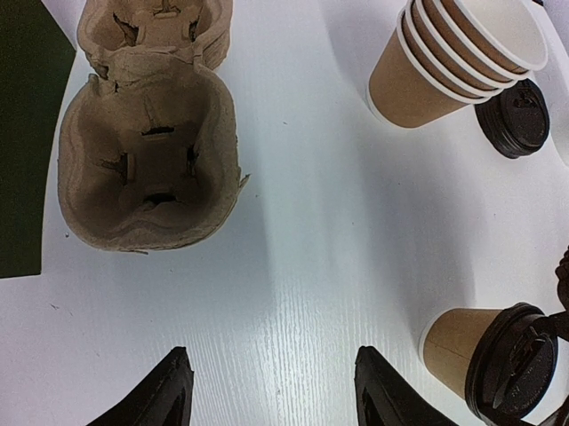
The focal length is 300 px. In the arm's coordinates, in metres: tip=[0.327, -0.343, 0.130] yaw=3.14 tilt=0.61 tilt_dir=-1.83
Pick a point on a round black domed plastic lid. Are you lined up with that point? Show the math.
Round black domed plastic lid: at (514, 117)
Going straight down, the gripper lands at: (246, 302)
Error right in the picture ≈ 0.260 m
Error up in the picture ≈ 0.162 m
Picture right, in the arm's axes = (cos(yaw), sin(yaw)) = (cos(3.14), sin(3.14)) = (-1.000, 0.002)
Picture up, in the arm's axes = (-sin(yaw), cos(yaw)) = (-0.002, -1.000)
Move = error right × picture right + error up × picture up = 0.260 × (-1.000, 0.002) + 0.162 × (-0.002, -1.000) = (-0.260, -0.161) m
Goal = tip + move = (0.327, -0.343) + (-0.260, -0.161) = (0.067, -0.504) m
Length of the move = √((-0.260)² + (-0.161)²) = 0.306 m
Lined up (within 0.02 m)? 0.306 ≥ 0.02, so no
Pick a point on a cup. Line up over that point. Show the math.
Cup: at (504, 30)
Going straight down, the gripper lands at: (246, 302)
Error right in the picture ≈ 0.120 m
Error up in the picture ≈ 0.148 m
Picture right, in the arm's axes = (cos(yaw), sin(yaw)) = (cos(3.14), sin(3.14)) = (-1.000, 0.002)
Picture up, in the arm's axes = (-sin(yaw), cos(yaw)) = (-0.002, -1.000)
Move = error right × picture right + error up × picture up = 0.120 × (-1.000, 0.002) + 0.148 × (-0.002, -1.000) = (-0.120, -0.148) m
Goal = tip + move = (0.327, -0.343) + (-0.120, -0.148) = (0.207, -0.491) m
Length of the move = √((-0.120)² + (-0.148)²) = 0.191 m
Already lined up (within 0.02 m)? 0.191 ≥ 0.02, so no
